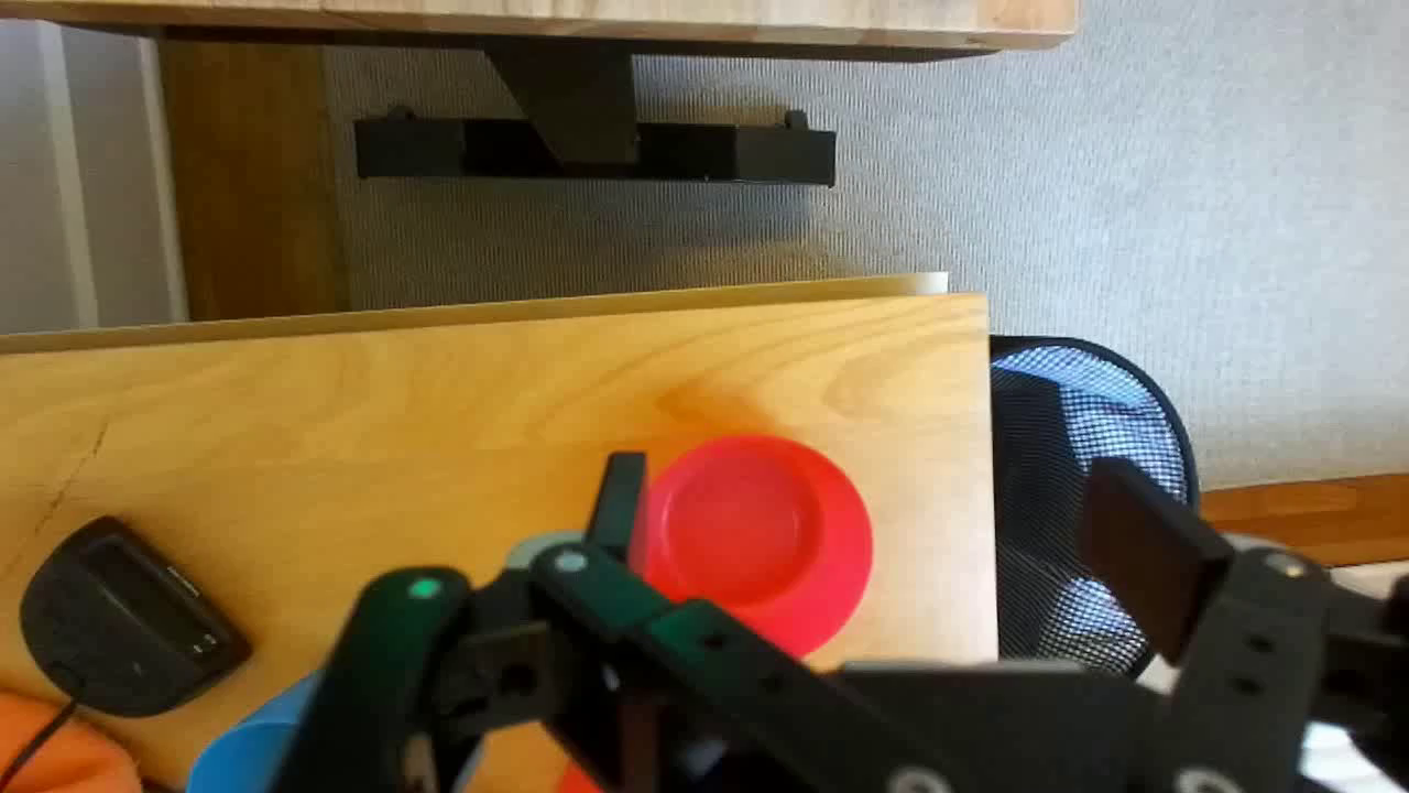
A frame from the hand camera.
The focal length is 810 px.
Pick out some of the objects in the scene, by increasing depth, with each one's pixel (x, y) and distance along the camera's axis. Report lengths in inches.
1. black electronic device: [111, 622]; 15.5 in
2. red plate: [768, 530]; 15.7 in
3. black mesh basket: [1060, 405]; 33.5 in

